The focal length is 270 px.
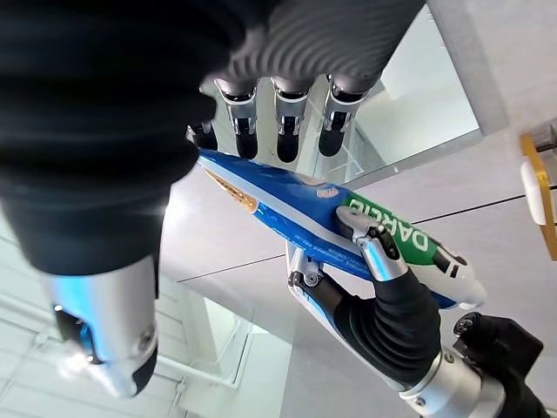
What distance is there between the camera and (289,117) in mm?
159

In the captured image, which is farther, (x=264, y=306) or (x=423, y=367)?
(x=264, y=306)

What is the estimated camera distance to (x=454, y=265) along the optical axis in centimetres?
20.6

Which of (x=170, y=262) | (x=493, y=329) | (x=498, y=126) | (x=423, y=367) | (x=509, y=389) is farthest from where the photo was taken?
(x=170, y=262)

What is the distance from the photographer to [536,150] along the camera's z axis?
499 mm

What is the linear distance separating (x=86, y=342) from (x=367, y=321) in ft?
0.60

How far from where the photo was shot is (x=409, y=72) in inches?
20.00

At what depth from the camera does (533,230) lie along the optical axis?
66.1 centimetres

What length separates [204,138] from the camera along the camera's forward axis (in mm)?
181

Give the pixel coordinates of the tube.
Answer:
(330, 232)

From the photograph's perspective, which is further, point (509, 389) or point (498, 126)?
point (498, 126)

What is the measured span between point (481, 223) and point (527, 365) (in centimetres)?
53.6

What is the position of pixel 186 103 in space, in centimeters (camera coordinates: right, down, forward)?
(-1.9, -2.8, 6.4)

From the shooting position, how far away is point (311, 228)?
0.569 feet

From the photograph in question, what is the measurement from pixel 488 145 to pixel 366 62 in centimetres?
65.1

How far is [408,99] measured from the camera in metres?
0.55

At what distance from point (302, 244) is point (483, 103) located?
562 millimetres

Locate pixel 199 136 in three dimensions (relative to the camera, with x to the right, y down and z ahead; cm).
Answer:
(-4.4, -5.6, 17.9)
